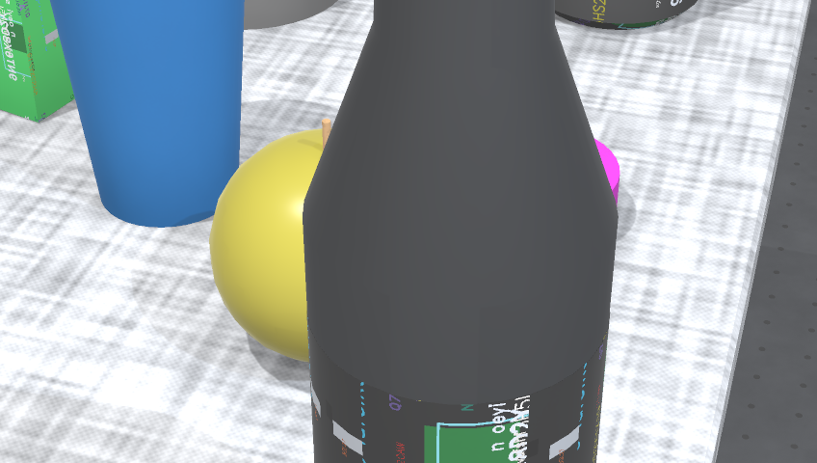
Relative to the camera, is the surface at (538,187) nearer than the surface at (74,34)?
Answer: Yes.
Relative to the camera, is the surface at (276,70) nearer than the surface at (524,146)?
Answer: No.
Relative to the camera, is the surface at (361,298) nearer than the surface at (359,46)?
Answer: Yes.
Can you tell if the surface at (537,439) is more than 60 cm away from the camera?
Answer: No.
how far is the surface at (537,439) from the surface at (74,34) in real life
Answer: From the surface at (74,34) to the surface at (537,439) it is 25.6 cm.
